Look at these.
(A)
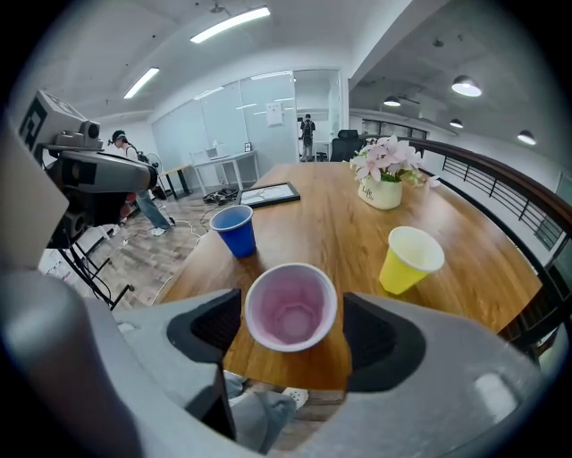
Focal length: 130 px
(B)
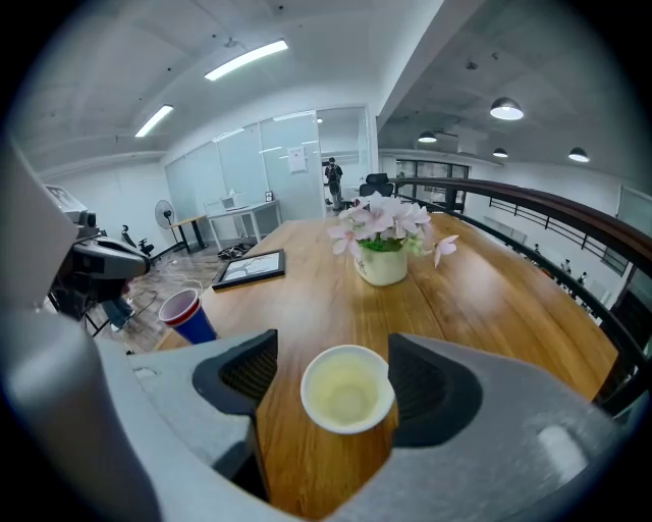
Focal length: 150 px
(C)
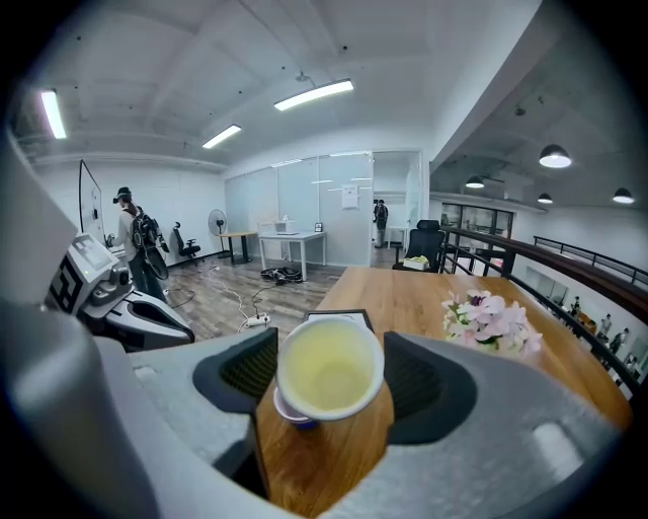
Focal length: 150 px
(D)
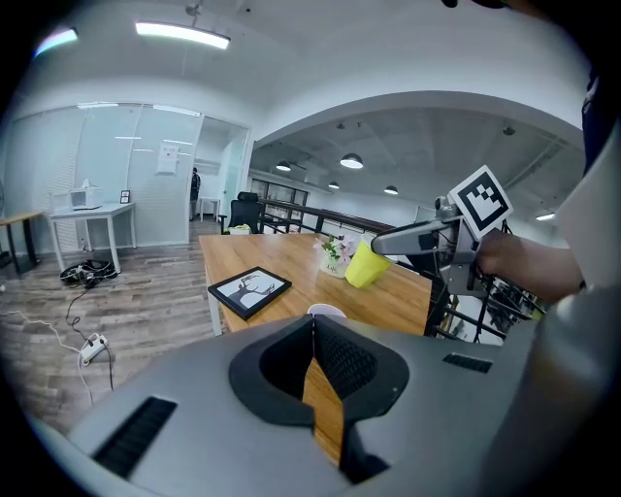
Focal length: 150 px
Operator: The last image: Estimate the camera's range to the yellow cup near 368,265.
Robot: around 21.7 cm
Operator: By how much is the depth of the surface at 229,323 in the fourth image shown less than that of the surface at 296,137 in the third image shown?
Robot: 274.8 cm
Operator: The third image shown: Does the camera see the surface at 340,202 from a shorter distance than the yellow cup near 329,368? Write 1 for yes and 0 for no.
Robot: 0
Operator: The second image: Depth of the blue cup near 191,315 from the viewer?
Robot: around 17.8 cm
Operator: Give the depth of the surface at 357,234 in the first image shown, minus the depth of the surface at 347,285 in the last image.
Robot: -29.3 cm
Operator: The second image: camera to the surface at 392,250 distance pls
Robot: around 28.1 cm
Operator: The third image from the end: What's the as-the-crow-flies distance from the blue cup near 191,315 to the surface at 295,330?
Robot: around 16.9 cm
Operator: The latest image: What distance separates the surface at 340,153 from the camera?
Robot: around 462.6 cm
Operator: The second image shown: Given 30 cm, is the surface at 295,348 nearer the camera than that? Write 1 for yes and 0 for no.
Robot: 1
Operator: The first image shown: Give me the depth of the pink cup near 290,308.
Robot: around 14.5 cm
